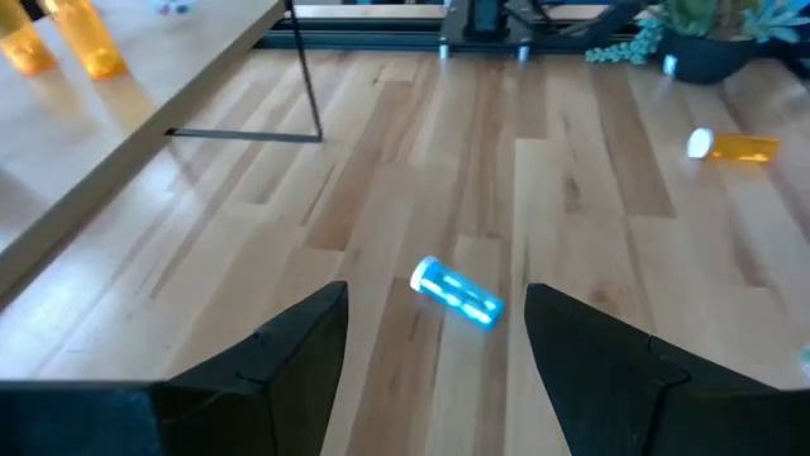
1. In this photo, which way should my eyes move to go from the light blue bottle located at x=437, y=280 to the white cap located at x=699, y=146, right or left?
right
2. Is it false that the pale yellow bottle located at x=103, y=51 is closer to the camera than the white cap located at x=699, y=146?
no
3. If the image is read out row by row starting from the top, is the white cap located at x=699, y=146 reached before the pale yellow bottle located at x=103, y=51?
no
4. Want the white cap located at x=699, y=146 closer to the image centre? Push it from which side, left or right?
right
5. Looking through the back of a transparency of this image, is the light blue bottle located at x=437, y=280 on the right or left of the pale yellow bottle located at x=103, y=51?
left
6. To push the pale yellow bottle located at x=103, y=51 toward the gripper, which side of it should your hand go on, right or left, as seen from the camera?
left
